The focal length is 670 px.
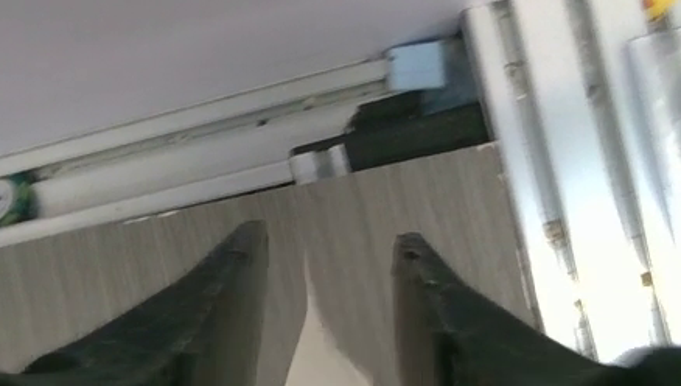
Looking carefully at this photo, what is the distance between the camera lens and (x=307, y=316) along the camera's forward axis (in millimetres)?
296

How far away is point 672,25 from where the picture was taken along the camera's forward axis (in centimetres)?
26.8

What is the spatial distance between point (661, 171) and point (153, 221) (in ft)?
0.716

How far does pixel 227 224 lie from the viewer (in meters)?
0.299

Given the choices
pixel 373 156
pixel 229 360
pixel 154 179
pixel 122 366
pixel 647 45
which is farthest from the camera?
pixel 154 179

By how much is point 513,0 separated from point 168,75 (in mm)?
145

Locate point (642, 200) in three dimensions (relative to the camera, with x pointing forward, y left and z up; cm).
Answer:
(27.4, -12.3, -0.3)

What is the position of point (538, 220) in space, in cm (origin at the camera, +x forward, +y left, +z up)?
(28.1, -8.3, -1.1)

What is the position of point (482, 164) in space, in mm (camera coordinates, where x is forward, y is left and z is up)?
(284, -60, 12)

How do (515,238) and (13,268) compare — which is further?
(13,268)

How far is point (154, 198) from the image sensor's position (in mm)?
320

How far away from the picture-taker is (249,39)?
24.7 cm

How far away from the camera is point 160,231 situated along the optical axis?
0.995 feet

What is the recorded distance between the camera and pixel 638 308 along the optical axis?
0.910 ft

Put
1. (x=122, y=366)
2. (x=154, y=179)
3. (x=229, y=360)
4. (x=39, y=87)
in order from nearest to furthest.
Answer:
1. (x=122, y=366)
2. (x=229, y=360)
3. (x=39, y=87)
4. (x=154, y=179)

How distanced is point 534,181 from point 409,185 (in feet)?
0.170

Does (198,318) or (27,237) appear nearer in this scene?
(198,318)

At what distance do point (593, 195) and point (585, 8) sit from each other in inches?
3.04

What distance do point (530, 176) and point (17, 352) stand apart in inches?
9.68

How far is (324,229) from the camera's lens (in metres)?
0.294

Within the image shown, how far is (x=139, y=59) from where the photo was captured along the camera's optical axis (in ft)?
0.772

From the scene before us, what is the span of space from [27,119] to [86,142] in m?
0.073

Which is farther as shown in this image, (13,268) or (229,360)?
(13,268)
